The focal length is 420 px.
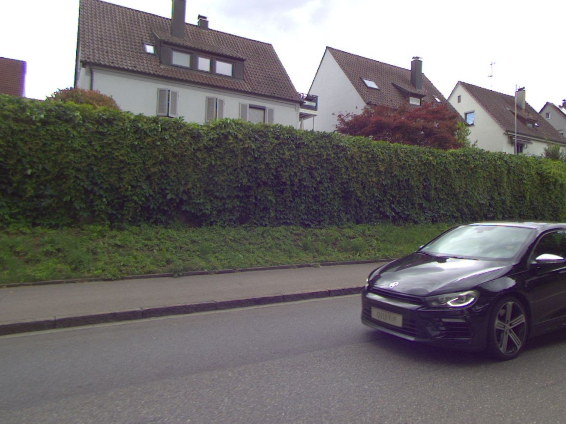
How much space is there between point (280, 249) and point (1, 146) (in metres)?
6.60

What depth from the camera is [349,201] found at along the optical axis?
13.8 metres

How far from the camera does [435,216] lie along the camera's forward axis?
15.5 m

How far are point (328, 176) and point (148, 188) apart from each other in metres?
5.54

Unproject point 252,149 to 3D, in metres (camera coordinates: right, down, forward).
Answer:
(-0.88, -1.72, 12.15)

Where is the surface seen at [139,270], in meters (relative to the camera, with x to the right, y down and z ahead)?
(-2.88, 1.13, 8.65)

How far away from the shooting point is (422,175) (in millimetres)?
15322

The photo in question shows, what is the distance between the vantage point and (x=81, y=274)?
319 inches

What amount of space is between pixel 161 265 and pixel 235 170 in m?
3.82

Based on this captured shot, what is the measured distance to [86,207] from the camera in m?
10.5

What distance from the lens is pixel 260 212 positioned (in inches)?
486

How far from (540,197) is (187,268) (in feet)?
53.8

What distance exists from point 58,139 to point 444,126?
666 inches

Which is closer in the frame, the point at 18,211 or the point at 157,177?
the point at 18,211

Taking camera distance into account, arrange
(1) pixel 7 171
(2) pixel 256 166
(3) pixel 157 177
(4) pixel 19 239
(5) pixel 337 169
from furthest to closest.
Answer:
(5) pixel 337 169 > (2) pixel 256 166 > (3) pixel 157 177 > (1) pixel 7 171 > (4) pixel 19 239

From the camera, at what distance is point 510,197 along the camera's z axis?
17.7 m

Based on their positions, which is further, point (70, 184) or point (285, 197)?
point (285, 197)

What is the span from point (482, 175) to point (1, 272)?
53.1 ft

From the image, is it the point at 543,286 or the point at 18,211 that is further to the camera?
the point at 18,211

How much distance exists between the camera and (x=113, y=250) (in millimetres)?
9198

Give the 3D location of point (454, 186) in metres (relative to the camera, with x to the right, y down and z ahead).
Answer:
(6.58, -0.94, 15.86)

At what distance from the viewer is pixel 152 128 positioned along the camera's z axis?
35.7 ft

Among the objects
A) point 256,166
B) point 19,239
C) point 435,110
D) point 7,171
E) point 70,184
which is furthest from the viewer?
point 435,110
